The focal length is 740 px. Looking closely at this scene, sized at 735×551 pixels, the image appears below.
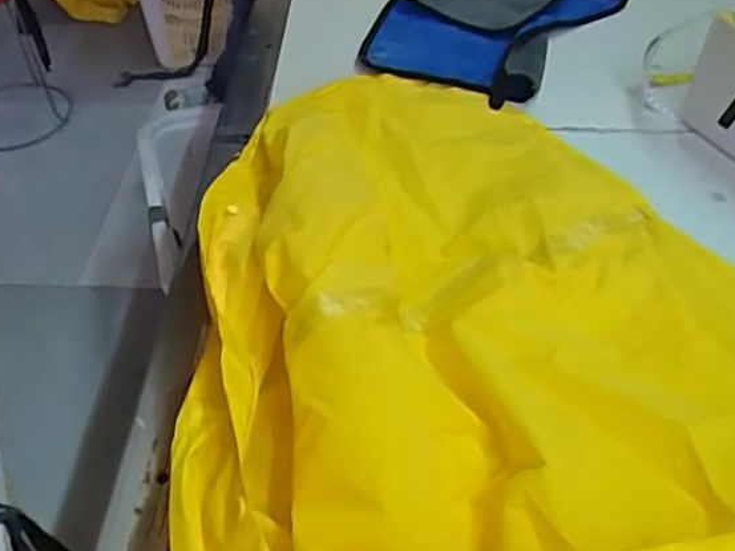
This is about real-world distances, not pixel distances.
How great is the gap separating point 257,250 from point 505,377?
207 millimetres

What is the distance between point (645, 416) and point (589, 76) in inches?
24.75

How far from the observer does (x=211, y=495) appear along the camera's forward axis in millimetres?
402

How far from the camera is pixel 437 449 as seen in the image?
0.48 meters

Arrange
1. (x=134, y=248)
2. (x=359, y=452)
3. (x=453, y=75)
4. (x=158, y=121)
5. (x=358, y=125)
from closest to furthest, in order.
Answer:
1. (x=359, y=452)
2. (x=358, y=125)
3. (x=453, y=75)
4. (x=158, y=121)
5. (x=134, y=248)

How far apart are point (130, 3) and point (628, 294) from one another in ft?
7.91

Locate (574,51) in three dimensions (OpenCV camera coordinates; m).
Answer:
(0.288, -0.312, 1.025)

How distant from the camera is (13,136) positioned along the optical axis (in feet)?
8.28

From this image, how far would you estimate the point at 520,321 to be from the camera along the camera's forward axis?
564 millimetres

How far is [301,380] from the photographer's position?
0.47 m

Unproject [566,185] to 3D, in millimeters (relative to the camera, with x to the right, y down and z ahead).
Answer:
(196, -89, 727)

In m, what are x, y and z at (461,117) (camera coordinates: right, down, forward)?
(0.107, -0.179, 0.836)

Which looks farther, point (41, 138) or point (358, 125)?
point (41, 138)

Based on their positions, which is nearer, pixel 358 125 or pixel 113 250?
pixel 358 125

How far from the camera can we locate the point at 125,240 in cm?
199.1

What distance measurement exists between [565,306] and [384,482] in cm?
25.0

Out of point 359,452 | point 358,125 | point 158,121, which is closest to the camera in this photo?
point 359,452

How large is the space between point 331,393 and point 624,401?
0.22 metres

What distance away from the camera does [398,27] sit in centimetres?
100.0

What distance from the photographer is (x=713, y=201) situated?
2.491 feet

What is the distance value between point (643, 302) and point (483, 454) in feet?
0.75

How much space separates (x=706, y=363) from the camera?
1.887 ft

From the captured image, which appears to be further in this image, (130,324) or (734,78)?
(130,324)
